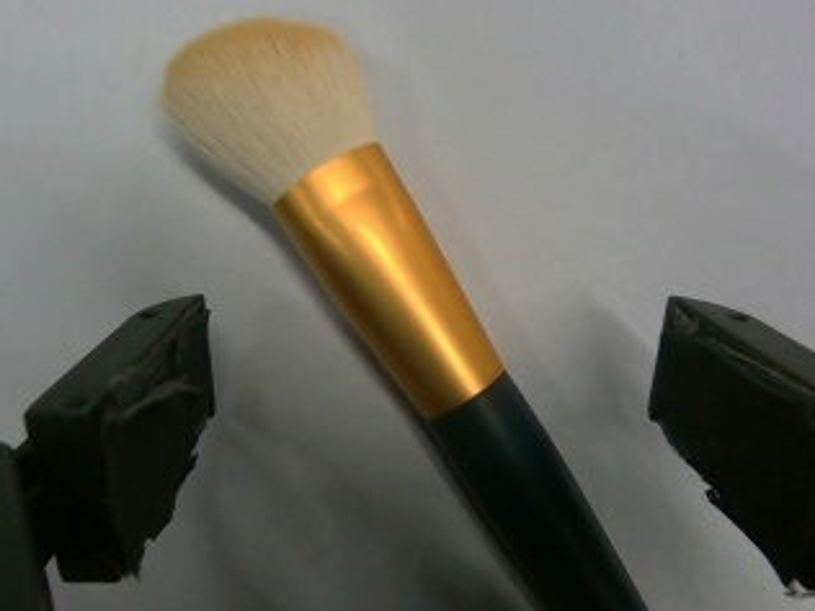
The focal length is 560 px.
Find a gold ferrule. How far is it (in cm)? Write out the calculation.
Location: (349, 217)
Edges: (320, 169), (472, 396)
Apparent size = sqrt((472 - 320)^2 + (396 - 169)^2) = 273 px
Physical size: about 4.6 cm
Distance = focal length * physical size / apparent size = 560 * 4.6 / 273 = 9.4 cm
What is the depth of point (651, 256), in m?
0.112
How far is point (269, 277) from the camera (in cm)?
11.1
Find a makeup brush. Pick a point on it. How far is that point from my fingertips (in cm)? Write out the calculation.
Where the fingertips would meet: pixel (422, 333), depth: about 11.2 cm
Makeup brush: pixel (264, 88), depth: about 9.6 cm
Forward = object depth - fingertip depth = 9.6 - 11.2 = -1.6 cm
Right of the fingertips: about -2.8 cm
Down from the fingertips: about -4.3 cm
Total distance = sqrt(forward^2 + right^2 + down^2) = sqrt((-1.6)^2 + (-2.8)^2 + (-4.3)^2) = 5.4 cm
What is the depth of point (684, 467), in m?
0.110
